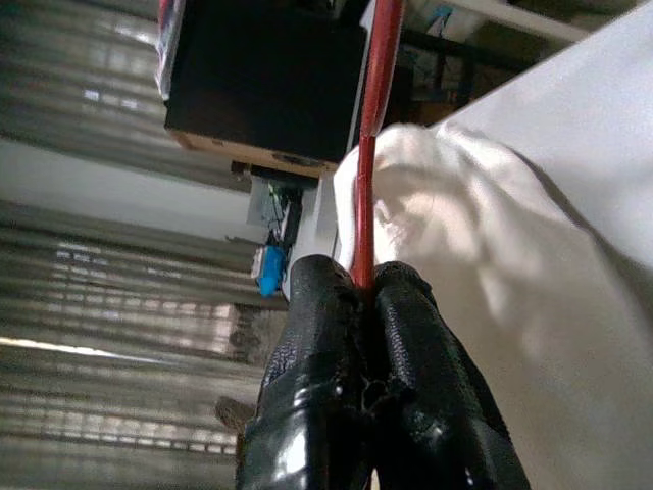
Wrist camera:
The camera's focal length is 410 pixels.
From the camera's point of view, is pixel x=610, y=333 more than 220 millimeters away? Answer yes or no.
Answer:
no
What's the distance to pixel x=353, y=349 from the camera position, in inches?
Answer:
2.5
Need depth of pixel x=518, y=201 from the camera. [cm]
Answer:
21.2
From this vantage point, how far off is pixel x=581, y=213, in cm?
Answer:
19.0
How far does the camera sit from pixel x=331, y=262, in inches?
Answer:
3.5
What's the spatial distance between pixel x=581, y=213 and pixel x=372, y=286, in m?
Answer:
0.152
